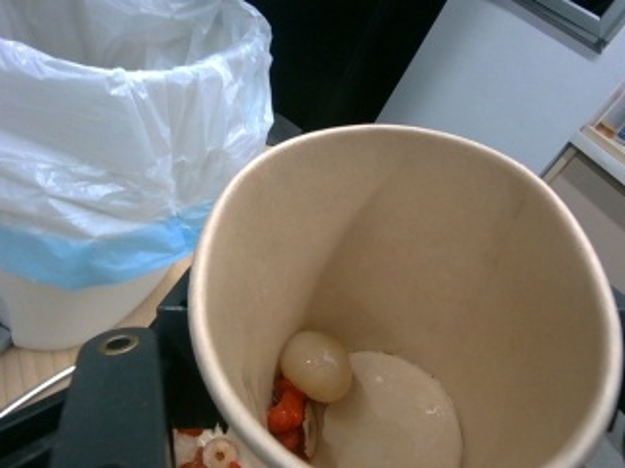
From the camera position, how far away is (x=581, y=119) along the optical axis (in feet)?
4.038

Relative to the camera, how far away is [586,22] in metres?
1.190

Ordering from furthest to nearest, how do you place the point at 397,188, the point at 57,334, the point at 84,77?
1. the point at 57,334
2. the point at 84,77
3. the point at 397,188

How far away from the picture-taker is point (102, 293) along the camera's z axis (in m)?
0.314

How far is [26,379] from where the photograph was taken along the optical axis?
31.0 centimetres

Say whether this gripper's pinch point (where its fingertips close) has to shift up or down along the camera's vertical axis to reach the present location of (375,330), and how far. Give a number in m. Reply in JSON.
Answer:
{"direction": "down", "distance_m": 0.029}

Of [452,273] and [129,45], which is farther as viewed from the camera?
[129,45]

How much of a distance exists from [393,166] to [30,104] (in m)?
0.156

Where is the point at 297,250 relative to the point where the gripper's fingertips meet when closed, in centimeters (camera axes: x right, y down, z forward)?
(-2.0, -0.2, 0.3)

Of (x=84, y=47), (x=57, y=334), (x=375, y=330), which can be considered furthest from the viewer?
(x=84, y=47)

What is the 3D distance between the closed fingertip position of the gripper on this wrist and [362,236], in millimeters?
16

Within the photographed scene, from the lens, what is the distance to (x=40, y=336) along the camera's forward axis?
0.310 meters

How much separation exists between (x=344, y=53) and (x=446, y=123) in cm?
45.8

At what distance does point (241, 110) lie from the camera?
0.816 ft

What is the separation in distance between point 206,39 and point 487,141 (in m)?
1.344

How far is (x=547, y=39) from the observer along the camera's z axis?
4.175 ft

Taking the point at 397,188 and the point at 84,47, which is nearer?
the point at 397,188

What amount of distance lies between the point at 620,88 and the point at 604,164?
0.219 m

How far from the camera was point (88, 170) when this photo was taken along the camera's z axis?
198mm

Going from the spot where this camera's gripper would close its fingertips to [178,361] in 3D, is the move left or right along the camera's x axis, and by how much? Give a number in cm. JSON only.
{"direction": "left", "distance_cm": 3.9}

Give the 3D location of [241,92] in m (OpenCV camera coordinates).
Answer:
(-0.041, -0.082, 0.248)

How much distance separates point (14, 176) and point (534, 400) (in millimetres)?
209

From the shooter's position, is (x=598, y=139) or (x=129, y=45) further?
(x=598, y=139)

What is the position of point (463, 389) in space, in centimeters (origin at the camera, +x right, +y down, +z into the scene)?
(4.7, 4.8, 12.9)

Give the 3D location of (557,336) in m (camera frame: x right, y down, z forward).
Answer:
(0.047, 0.020, 0.079)

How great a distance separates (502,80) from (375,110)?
0.453 m

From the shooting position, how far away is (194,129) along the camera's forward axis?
0.228m
